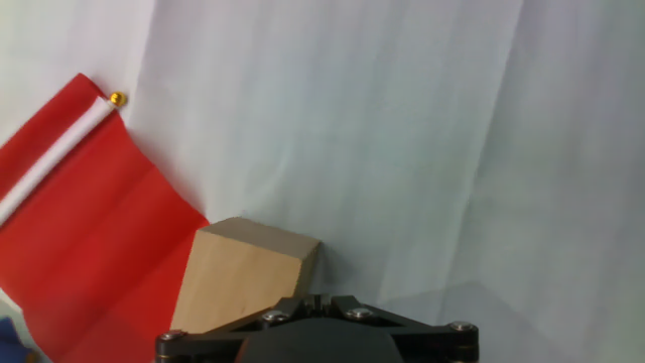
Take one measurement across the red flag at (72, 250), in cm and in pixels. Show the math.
Physical size ≈ 13.3 cm
Opposite edges: (12, 300), (164, 177)
Size in pixels = √((164 − 12)² + (300 − 177)²) = 196 px
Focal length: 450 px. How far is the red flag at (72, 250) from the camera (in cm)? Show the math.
Depth = focal length × physical size ÷ size in pixels = 450 × 13.3 ÷ 196 = 30.5 cm
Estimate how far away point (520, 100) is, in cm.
27.0
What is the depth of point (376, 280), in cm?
28.2
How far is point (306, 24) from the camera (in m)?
0.283
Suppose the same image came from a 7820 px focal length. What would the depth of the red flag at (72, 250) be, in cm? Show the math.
Depth = focal length × physical size ÷ size in pixels = 7820 × 13.3 ÷ 196 = 530.6 cm
